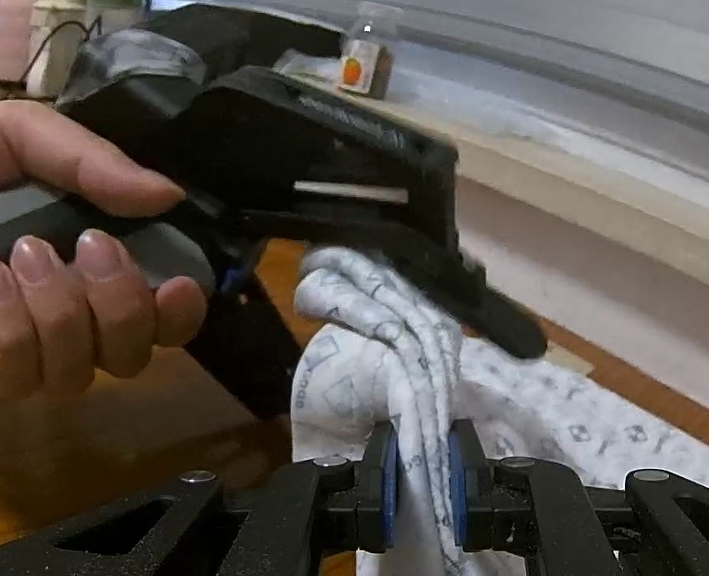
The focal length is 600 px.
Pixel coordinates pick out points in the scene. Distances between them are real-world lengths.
Checking: how far is pixel <627, 175> from pixel <639, 404>? No need to be exact. -> 21 centimeters
What is the distance between the camera and pixel <234, 101>? No need to be exact. -> 19 centimeters
Would you say pixel <46, 406> lies more than 50 centimeters from where the camera is? -> No
Pixel <660, 47> is how far from the camera? No need to be exact. -> 41 centimeters
Has pixel <627, 175> got more than 96 centimeters of space between it and the camera? -> No
distance from camera to pixel <558, 507>? No need to be exact. -> 8 centimeters
